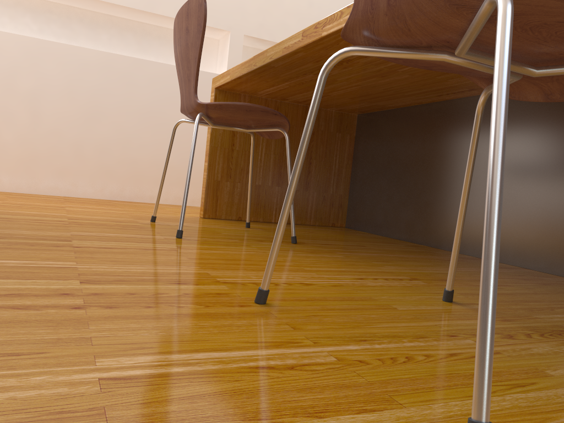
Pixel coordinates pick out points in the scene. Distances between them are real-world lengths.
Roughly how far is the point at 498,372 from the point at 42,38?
2883 mm

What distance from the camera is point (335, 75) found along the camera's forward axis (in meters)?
1.63

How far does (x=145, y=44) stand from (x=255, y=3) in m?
0.70

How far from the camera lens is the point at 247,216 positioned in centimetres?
187

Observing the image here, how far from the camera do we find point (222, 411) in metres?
0.37

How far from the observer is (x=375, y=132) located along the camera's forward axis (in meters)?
2.23

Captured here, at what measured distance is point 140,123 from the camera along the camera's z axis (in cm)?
273

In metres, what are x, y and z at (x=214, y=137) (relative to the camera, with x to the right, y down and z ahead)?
(-0.29, -0.32, 2.09)

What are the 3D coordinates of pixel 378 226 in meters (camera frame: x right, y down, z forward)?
(0.43, 0.06, 2.17)

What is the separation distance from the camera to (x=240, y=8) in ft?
9.53

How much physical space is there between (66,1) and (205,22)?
5.71 ft

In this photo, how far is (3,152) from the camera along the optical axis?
2.46m

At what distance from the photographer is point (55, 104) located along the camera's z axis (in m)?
2.54

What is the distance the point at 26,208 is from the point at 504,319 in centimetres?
162

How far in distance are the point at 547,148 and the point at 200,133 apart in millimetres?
1925

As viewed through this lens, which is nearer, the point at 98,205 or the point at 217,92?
the point at 217,92

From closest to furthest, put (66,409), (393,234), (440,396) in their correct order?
1. (66,409)
2. (440,396)
3. (393,234)

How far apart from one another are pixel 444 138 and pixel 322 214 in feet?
2.37

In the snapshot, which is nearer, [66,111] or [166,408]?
[166,408]

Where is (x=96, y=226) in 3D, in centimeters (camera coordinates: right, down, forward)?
(-55, 4, 145)

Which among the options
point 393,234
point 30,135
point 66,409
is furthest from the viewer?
point 30,135

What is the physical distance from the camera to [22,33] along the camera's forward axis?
2640 millimetres

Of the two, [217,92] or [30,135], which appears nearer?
[217,92]
